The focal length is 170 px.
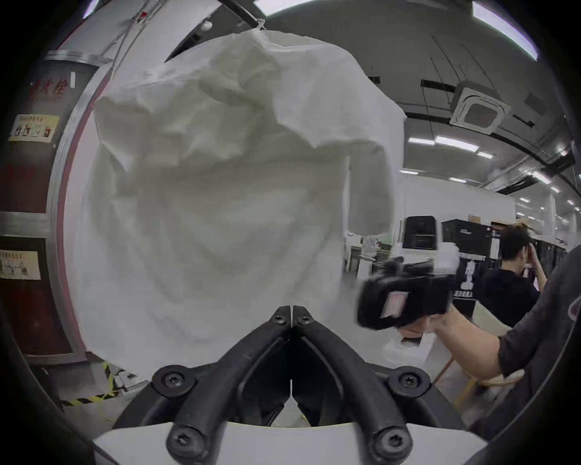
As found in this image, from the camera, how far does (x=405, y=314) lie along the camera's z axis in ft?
0.339

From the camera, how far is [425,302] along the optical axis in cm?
10.2

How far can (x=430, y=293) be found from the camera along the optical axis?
0.101 m

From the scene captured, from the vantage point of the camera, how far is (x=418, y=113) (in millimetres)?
2492

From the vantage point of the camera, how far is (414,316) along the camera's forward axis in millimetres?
103

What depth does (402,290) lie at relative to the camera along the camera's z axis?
0.102m
